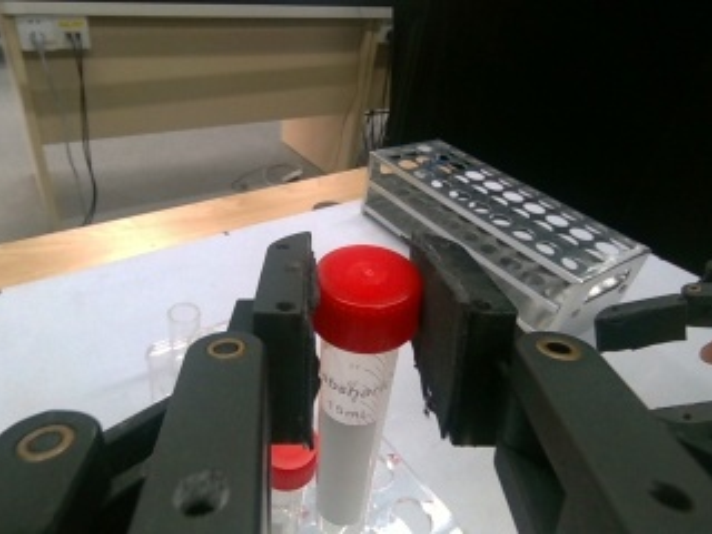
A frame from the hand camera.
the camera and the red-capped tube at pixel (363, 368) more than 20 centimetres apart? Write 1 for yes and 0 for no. 0
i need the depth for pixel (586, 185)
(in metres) It's about 1.18 metres away.
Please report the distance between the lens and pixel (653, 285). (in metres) It's 0.51 metres away.
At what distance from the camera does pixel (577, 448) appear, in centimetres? It's roughly 6 centimetres from the lens.
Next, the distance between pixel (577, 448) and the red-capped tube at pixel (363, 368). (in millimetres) About 50 millimetres.
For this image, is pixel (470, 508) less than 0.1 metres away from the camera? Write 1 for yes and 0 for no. 0
